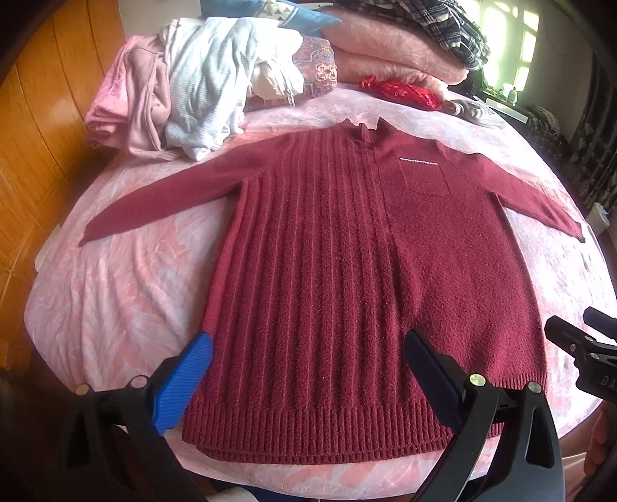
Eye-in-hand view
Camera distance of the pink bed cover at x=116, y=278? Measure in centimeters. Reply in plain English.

Measured from the camera, the pink bed cover at x=116, y=278 is 30.3 centimeters away.

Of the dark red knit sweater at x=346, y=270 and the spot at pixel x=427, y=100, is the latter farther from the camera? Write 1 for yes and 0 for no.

1

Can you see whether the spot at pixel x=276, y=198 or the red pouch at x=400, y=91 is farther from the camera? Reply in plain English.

Checking the spot at pixel x=276, y=198 against the red pouch at x=400, y=91, the farther from the camera turns out to be the red pouch at x=400, y=91.

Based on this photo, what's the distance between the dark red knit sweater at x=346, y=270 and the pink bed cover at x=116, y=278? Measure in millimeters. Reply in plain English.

In the real scene, the dark red knit sweater at x=346, y=270 and the pink bed cover at x=116, y=278 are separated by 370 millimeters, point to point.

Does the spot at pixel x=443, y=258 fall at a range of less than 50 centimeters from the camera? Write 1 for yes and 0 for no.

1

